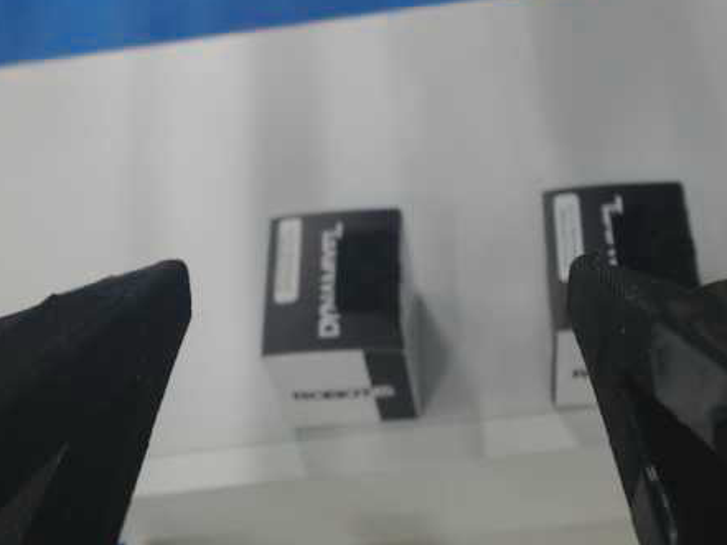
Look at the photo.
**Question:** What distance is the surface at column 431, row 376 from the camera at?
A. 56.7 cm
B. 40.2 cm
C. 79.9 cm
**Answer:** B

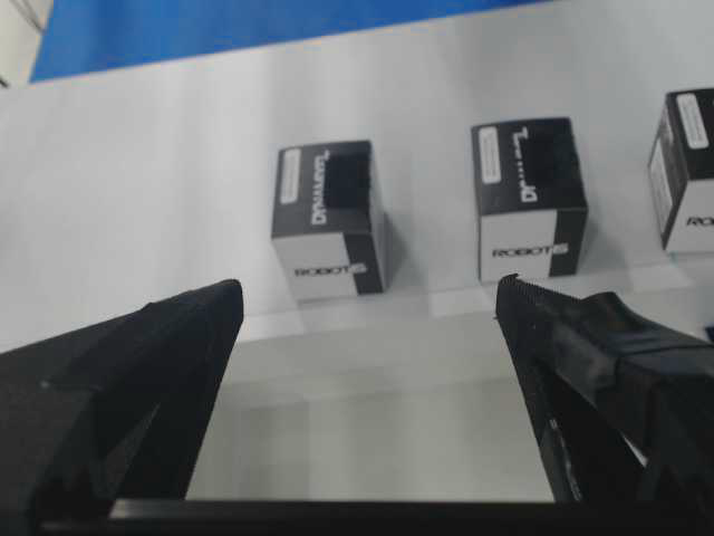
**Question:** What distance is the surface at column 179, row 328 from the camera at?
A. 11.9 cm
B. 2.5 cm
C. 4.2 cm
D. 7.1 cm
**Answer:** A

